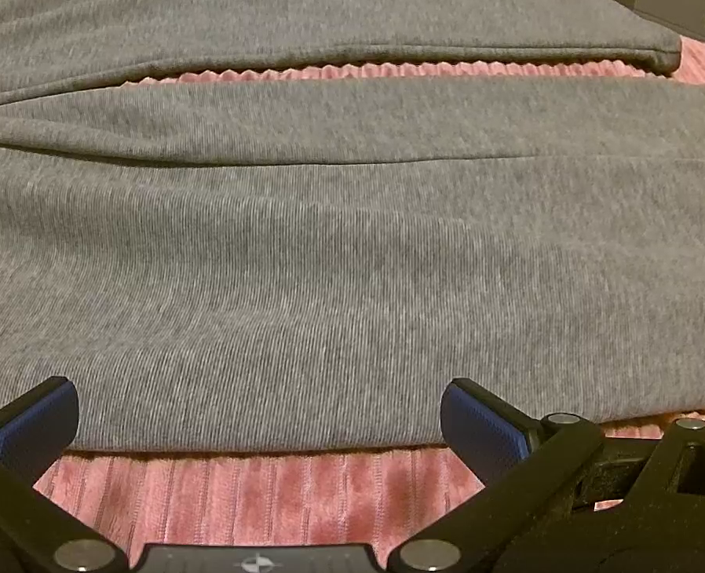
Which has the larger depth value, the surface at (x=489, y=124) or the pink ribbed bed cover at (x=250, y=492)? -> surface at (x=489, y=124)
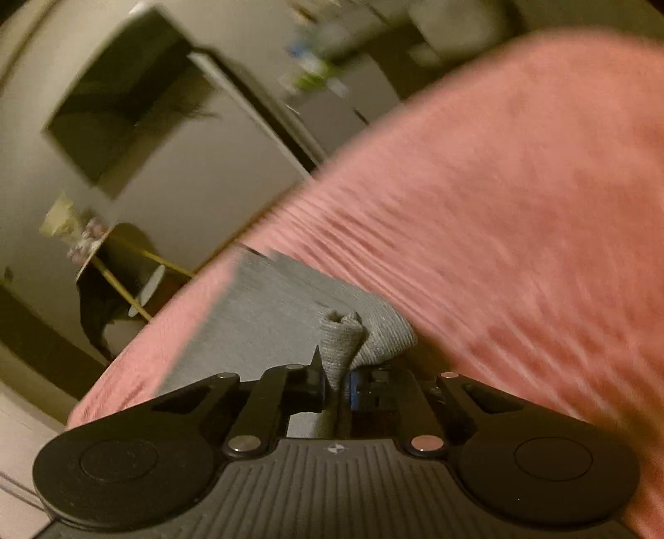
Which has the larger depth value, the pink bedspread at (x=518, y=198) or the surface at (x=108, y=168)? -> surface at (x=108, y=168)
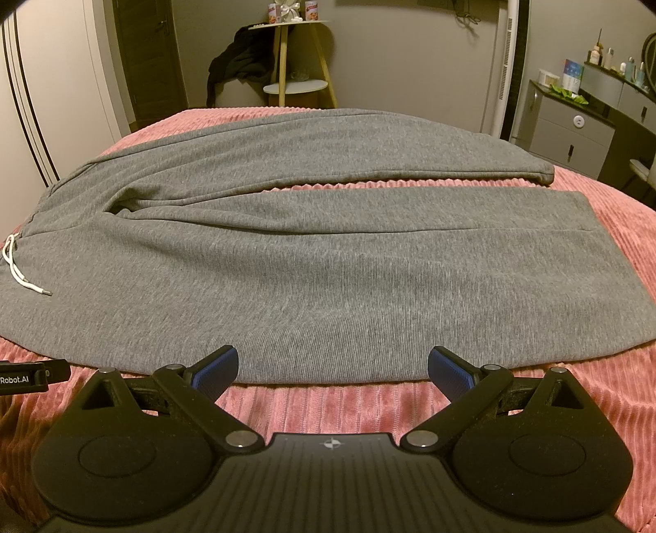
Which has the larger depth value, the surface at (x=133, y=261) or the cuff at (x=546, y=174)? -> cuff at (x=546, y=174)
